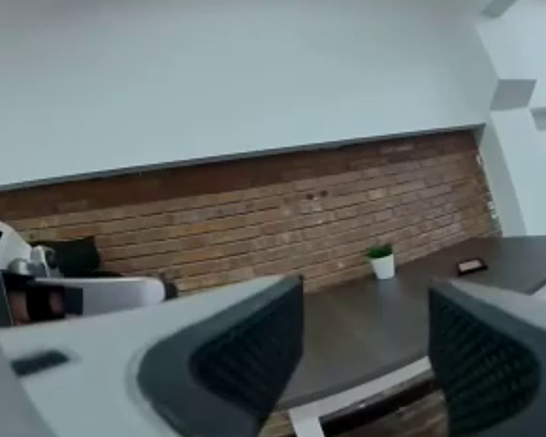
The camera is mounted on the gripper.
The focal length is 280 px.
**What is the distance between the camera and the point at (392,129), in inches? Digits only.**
50.6

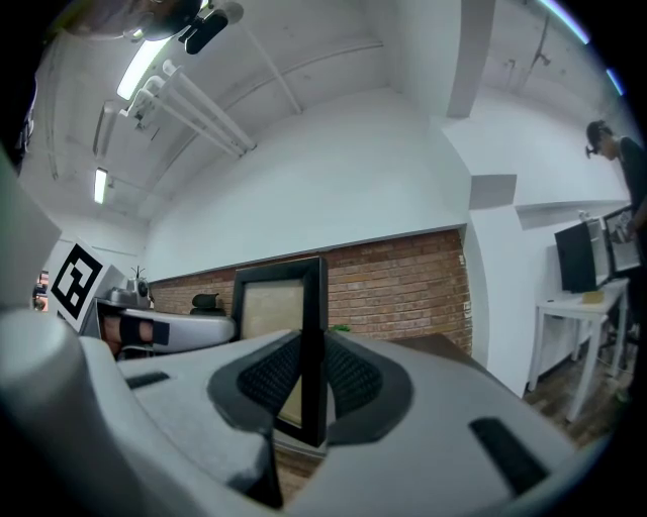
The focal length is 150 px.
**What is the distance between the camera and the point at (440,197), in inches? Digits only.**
30.8

